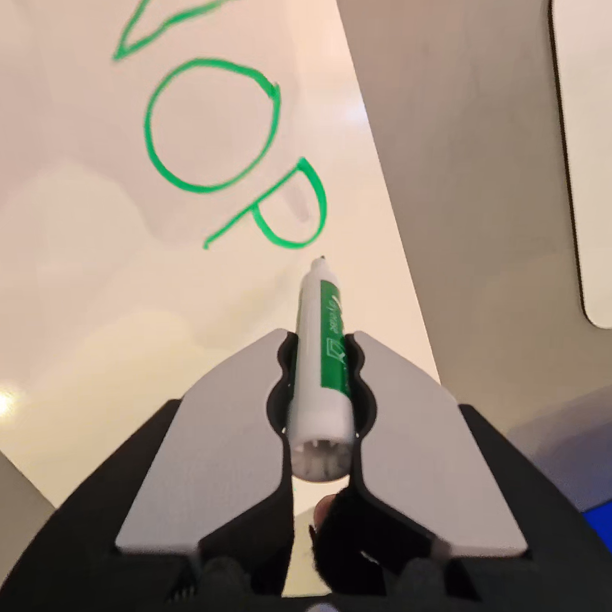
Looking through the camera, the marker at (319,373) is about 100mm away.
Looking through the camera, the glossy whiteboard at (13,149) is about 170mm away.
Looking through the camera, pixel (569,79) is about 226mm away.
